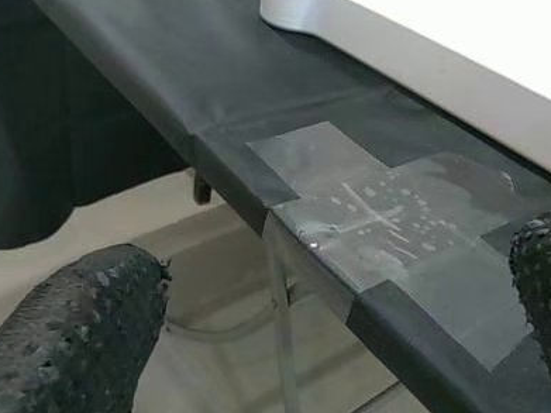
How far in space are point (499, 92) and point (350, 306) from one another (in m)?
0.175

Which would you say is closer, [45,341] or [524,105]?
[45,341]

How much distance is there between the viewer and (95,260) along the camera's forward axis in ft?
0.290

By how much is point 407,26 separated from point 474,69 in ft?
0.189

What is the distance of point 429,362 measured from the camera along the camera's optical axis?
21.3 cm

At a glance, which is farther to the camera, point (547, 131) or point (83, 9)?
point (83, 9)

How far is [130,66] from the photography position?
37.0 centimetres

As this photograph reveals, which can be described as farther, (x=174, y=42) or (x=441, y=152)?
(x=174, y=42)

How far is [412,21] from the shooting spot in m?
0.377

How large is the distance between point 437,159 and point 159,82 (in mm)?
172

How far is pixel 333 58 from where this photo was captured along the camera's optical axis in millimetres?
412

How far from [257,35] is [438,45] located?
137 millimetres

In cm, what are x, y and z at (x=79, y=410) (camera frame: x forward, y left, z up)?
(7.0, 2.3, -2.5)

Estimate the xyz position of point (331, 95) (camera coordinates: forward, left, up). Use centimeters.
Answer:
(36.5, -3.7, 7.1)

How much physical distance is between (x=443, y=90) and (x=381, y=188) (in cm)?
11.1

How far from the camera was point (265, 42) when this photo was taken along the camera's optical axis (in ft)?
1.363

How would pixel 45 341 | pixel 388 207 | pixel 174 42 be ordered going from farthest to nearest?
pixel 174 42, pixel 388 207, pixel 45 341

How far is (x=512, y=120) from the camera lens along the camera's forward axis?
0.330m

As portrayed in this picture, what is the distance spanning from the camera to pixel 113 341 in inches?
3.17

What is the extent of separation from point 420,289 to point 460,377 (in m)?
0.041

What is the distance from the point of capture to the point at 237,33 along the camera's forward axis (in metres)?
0.422

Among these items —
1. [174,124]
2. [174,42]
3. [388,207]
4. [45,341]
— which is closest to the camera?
[45,341]

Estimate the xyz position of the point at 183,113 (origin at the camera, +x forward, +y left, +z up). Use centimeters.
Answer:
(33.0, 5.1, 5.3)
